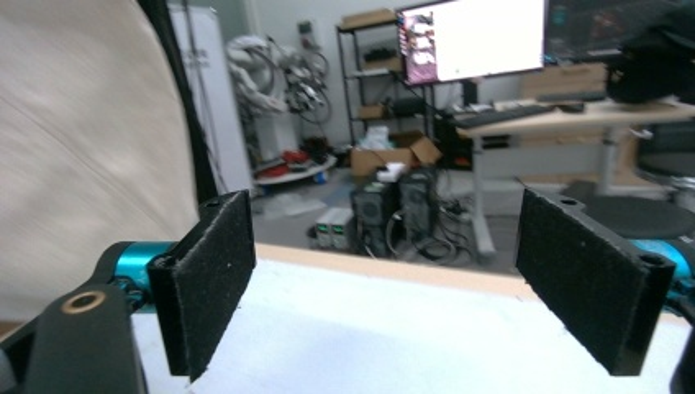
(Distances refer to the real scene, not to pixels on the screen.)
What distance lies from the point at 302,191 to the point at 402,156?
3.061 feet

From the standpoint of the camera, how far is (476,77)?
5.458 feet

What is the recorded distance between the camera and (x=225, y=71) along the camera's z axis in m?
2.408

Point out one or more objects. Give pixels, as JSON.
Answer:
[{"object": "cap", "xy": [81, 148]}]

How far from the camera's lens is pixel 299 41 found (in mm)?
3543

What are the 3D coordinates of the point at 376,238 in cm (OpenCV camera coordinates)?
(14.6, 21.6, 182.2)

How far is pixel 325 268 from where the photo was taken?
1.862ft

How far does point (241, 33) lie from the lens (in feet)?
11.651

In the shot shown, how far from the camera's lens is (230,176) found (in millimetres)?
2618

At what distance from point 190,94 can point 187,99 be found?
0.078 ft

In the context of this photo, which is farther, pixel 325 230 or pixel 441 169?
pixel 441 169

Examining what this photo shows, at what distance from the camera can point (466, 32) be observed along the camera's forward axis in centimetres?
159.8

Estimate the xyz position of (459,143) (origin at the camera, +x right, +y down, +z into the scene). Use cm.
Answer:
(89.0, -41.8, 282.7)

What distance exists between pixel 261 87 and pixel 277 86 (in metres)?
0.152

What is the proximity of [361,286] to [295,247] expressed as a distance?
65.39 inches

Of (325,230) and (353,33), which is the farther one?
(353,33)

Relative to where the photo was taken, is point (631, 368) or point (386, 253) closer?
point (631, 368)

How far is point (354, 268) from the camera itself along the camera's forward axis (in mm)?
570
